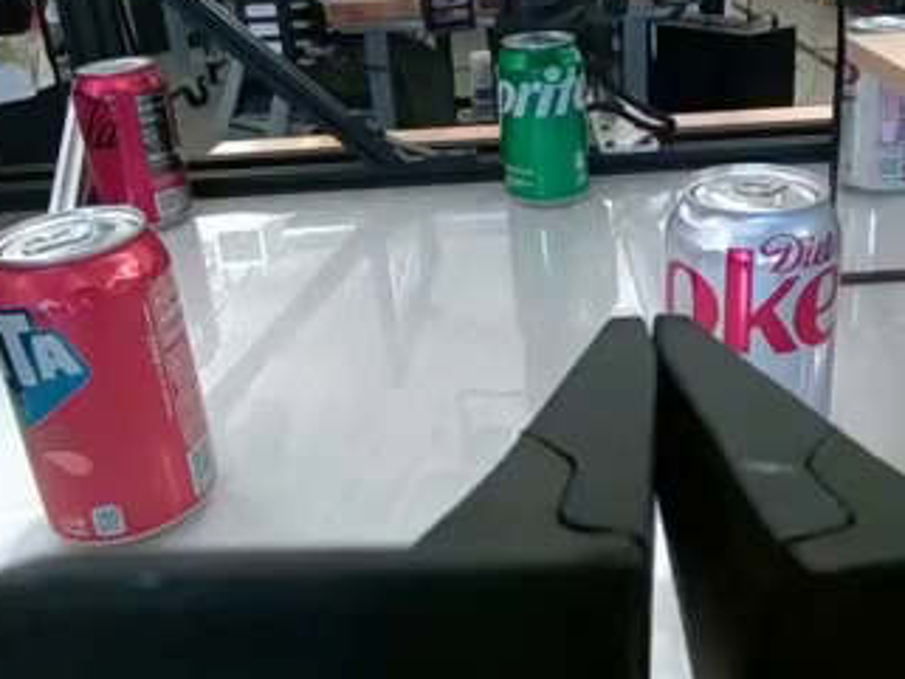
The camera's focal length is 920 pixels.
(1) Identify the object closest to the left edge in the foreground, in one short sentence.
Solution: It is a red soda can with a blue label patch.
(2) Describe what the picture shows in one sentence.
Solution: A black two-fingered gripper is in front of a shiny white surface with several soda cans standing on it, and a cluttered room is visible in the background.
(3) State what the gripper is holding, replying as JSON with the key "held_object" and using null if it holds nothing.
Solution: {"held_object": null}
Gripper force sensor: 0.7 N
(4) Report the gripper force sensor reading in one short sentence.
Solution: The gripper force sensor reads 0.7 N.
(5) Fingertips to the can at (754, 288), what's the distance in centimetres? A rough figure will do.
Solution: 22 cm
